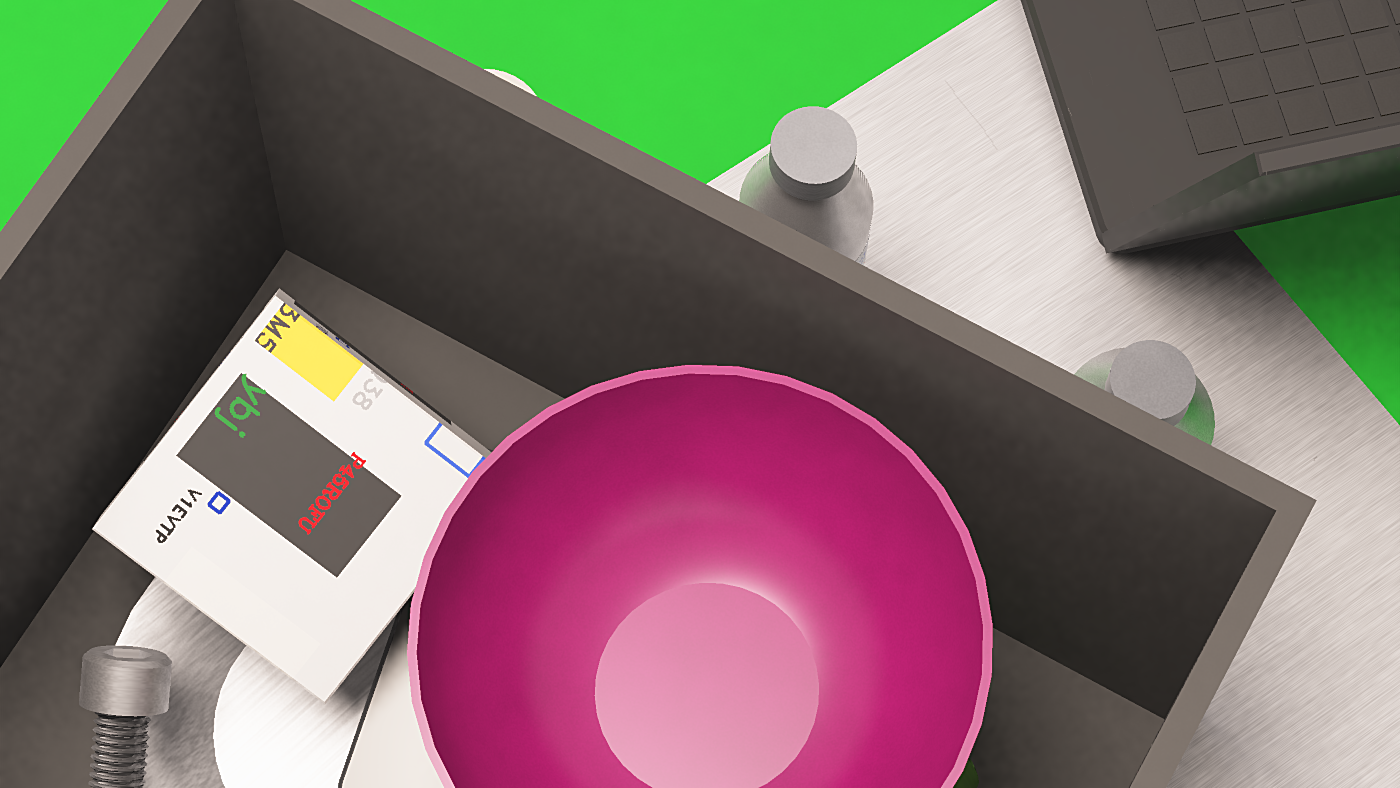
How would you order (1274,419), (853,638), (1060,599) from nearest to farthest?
1. (853,638)
2. (1060,599)
3. (1274,419)

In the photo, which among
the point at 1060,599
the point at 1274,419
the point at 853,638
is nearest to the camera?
the point at 853,638

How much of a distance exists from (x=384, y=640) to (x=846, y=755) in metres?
0.217

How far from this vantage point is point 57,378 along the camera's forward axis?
110.7 cm

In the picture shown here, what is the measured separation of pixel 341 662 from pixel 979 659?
0.245m

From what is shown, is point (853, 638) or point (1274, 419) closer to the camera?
point (853, 638)

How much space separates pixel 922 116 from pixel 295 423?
31.1cm

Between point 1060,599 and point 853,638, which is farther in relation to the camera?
point 1060,599

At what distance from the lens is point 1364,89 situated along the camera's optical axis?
1296mm

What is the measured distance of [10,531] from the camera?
3.732 feet

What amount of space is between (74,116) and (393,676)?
279 mm

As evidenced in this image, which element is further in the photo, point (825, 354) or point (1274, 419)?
point (1274, 419)

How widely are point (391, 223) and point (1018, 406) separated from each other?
10.56 inches

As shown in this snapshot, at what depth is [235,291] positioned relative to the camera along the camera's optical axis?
1.234m

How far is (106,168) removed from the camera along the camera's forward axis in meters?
1.056

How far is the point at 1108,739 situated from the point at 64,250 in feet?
1.380

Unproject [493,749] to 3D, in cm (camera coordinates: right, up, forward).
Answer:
(-6.6, -11.4, 104.7)

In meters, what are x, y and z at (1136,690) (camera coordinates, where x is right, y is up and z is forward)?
(0.160, -0.108, 1.191)

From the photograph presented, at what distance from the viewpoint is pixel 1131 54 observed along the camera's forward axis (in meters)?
1.299

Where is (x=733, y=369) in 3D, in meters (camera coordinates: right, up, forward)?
(0.011, 0.008, 1.046)

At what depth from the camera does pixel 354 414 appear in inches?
44.38

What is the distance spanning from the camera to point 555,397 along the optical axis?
124.5 cm

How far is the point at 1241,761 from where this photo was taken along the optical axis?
1.199 metres
